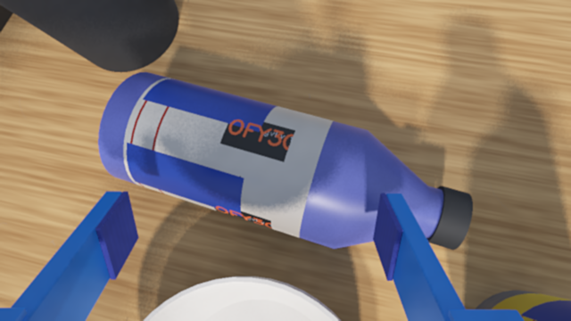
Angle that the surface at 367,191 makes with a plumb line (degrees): 61
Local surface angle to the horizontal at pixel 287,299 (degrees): 61
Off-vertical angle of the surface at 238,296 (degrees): 31
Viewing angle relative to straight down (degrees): 15
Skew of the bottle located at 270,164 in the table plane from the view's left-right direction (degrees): 18
